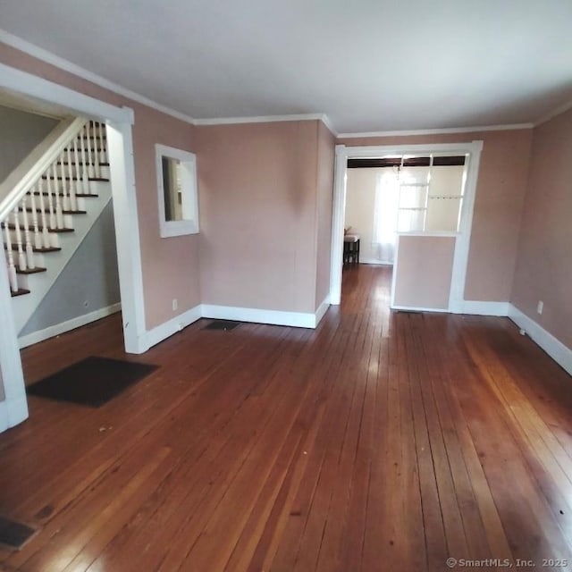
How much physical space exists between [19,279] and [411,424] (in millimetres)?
3751

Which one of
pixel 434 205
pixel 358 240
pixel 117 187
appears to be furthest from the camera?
pixel 358 240

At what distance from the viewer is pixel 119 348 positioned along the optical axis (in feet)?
11.4

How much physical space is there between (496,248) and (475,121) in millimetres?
1566

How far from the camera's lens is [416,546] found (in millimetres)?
1473

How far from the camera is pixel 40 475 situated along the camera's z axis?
1839mm

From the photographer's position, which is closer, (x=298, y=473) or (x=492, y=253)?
(x=298, y=473)

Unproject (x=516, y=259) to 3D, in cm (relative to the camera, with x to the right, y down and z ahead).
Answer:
(291, -33, 440)

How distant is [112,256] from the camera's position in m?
4.46

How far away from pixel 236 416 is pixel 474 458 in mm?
1475

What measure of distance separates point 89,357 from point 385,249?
280 inches

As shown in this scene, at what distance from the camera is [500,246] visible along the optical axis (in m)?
4.45

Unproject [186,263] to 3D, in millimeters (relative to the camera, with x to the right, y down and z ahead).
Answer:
(-1170, -267, 4090)

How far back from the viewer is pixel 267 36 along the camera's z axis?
2006 millimetres

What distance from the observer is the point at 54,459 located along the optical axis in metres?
1.95

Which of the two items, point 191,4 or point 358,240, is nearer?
point 191,4

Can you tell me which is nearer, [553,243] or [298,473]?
[298,473]

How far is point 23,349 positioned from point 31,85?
2.42 metres

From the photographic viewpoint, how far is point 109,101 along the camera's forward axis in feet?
9.28

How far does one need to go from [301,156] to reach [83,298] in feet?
9.86

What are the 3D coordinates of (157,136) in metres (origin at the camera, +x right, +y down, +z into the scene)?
(-1.26, -1.47, 3.43)

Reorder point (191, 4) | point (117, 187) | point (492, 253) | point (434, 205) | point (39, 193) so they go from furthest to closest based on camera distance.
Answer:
point (434, 205) > point (492, 253) > point (39, 193) > point (117, 187) > point (191, 4)

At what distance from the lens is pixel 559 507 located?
5.52ft
